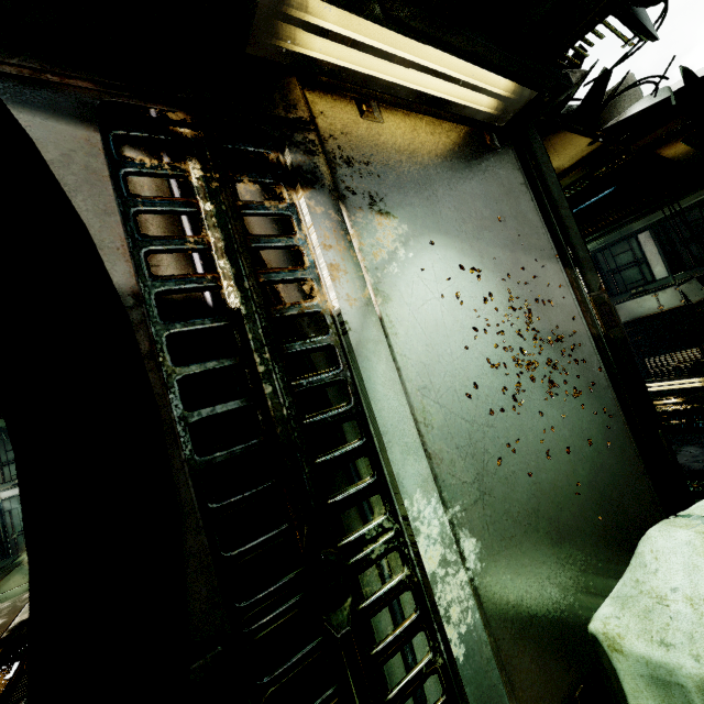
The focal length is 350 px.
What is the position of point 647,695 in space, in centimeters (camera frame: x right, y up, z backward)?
(85, -99, -101)

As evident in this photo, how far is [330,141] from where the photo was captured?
1.47m

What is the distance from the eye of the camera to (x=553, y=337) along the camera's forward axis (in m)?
1.97

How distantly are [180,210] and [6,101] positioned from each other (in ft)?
1.44

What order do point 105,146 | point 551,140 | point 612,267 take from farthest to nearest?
1. point 612,267
2. point 551,140
3. point 105,146

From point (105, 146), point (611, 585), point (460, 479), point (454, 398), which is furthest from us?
point (611, 585)

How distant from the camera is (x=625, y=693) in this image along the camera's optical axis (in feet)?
3.47

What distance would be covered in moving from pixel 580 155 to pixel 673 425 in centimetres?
667

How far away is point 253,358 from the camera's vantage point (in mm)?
1056

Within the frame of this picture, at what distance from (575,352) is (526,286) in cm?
50

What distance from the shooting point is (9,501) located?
13.4 metres

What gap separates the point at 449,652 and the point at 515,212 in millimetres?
2164

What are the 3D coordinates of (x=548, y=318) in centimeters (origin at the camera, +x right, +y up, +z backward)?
(111, 19, -199)

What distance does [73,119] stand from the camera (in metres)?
0.95

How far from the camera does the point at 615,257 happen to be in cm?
1092

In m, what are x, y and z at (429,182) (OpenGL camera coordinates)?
(0.39, 0.85, -1.76)

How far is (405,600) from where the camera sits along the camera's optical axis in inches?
43.3

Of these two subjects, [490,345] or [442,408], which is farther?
[490,345]

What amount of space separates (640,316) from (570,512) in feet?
39.5

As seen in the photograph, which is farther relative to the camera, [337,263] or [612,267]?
[612,267]

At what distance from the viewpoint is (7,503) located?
1335 cm

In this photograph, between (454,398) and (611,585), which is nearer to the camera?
(454,398)

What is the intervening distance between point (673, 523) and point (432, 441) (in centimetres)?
90
